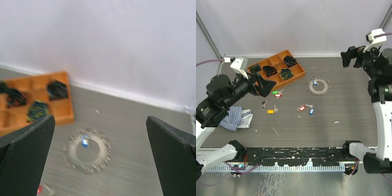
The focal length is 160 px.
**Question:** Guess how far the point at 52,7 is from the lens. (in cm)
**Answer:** 55.1 centimetres

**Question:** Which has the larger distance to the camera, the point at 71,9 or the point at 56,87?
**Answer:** the point at 56,87

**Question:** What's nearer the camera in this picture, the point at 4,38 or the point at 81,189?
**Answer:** the point at 81,189

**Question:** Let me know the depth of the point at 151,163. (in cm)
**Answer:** 55.2 centimetres

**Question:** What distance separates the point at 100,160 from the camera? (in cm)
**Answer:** 55.9 centimetres

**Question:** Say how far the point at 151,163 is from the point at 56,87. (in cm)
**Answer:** 47.7 centimetres

